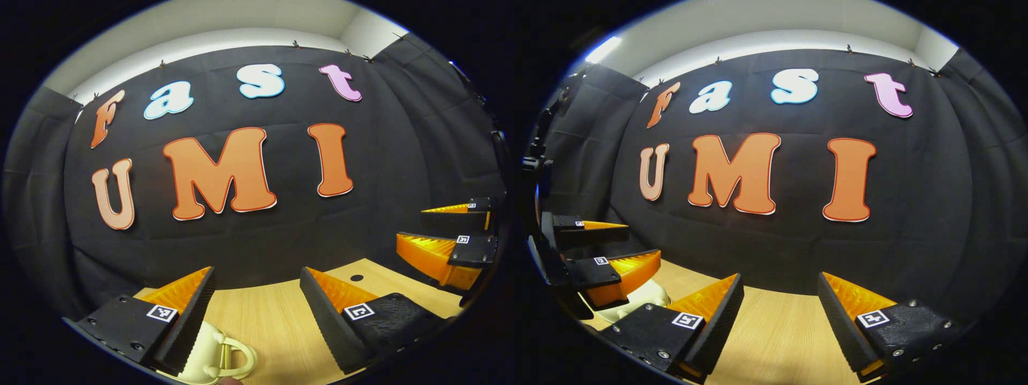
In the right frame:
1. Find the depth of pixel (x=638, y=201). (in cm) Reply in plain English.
The estimated depth of pixel (x=638, y=201) from the camera is 78.4 cm.
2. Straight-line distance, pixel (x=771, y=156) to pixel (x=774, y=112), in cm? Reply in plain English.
A string stretched from pixel (x=771, y=156) to pixel (x=774, y=112) would measure 19.9 cm.
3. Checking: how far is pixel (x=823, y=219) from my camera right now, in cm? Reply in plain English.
Pixel (x=823, y=219) is at a depth of 55.1 cm.
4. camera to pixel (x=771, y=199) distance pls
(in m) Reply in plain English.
Relative to the camera, pixel (x=771, y=199) sits at a depth of 0.587 m.
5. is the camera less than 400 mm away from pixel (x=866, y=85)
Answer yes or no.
No.
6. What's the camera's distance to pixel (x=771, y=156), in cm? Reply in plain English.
Pixel (x=771, y=156) appears at a camera distance of 58.7 cm.
